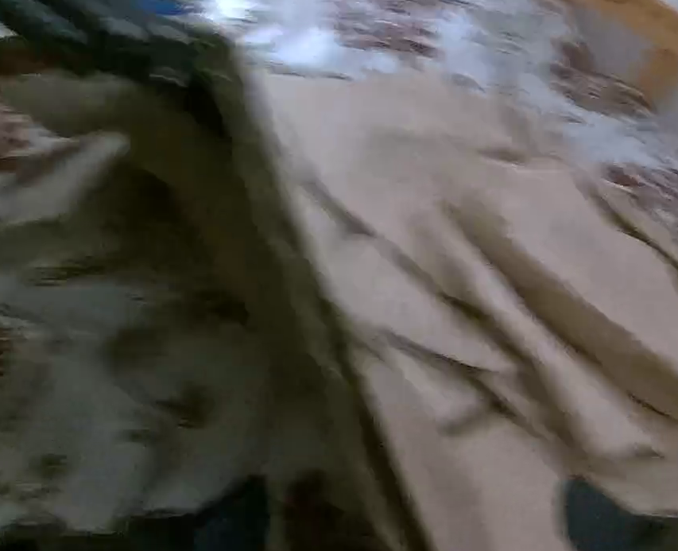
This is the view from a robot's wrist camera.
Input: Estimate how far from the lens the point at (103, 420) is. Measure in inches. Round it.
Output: From where the picture was taken, the point at (103, 420) is about 8 inches away.
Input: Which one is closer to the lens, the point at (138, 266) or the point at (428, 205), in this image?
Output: Comparing the point at (138, 266) with the point at (428, 205), the nearer to the camera is the point at (138, 266).
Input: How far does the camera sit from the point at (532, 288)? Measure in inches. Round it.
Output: The distance from the camera to the point at (532, 288) is 12 inches.
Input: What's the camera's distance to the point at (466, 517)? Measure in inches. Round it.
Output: The point at (466, 517) sits 8 inches from the camera.
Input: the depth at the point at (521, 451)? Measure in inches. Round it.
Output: The point at (521, 451) is at a depth of 10 inches.
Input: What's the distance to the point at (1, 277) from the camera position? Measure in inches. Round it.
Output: The point at (1, 277) lies at roughly 9 inches from the camera.
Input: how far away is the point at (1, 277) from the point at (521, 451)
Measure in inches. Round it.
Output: A string stretched from the point at (521, 451) to the point at (1, 277) would measure 10 inches.
